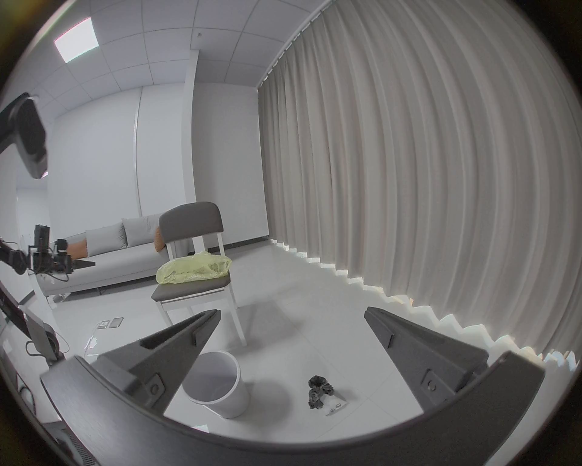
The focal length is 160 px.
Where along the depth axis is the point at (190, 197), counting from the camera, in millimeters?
Approximately 1543 millimeters.

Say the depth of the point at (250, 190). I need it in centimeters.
Estimated at 255.6 centimeters.

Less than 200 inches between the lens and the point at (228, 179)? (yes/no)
Yes

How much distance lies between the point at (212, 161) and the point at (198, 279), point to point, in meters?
approx 2.196 meters

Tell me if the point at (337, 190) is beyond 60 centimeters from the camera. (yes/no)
Yes

